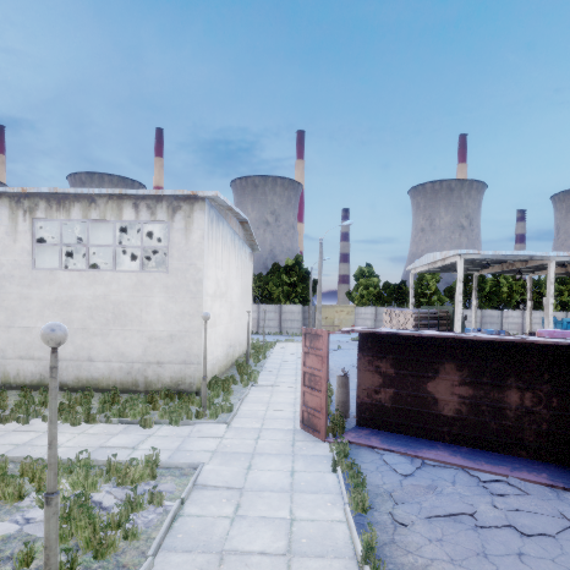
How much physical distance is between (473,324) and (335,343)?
638 inches

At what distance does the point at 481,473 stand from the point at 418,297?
53.2m

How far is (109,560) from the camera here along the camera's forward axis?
5.43 metres

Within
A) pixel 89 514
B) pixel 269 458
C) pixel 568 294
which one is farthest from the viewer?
pixel 568 294

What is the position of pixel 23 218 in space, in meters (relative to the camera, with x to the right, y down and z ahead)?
(-10.54, -2.61, 16.18)

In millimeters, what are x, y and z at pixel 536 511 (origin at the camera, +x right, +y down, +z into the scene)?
(4682, 4243, 6938)

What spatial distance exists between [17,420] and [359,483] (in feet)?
34.4

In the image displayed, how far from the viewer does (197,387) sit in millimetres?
15550

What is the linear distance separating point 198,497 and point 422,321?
2820 cm

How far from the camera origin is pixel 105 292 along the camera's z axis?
15.9 m

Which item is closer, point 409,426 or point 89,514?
point 89,514

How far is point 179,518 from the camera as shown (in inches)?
259

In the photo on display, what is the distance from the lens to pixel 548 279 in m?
30.4

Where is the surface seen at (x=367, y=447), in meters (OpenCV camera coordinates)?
(2.18, 4.32, 10.03)

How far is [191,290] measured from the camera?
15.8 meters

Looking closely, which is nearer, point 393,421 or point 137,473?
point 137,473

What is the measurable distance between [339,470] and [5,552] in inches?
237

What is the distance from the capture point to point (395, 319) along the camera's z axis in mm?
32838

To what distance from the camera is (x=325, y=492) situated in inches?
300

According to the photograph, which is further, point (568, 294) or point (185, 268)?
point (568, 294)

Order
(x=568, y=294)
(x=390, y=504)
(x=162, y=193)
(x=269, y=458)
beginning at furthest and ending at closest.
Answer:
(x=568, y=294) > (x=162, y=193) > (x=269, y=458) > (x=390, y=504)

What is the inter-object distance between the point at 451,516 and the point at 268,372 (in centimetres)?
1512

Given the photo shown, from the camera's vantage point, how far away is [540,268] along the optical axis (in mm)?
39852
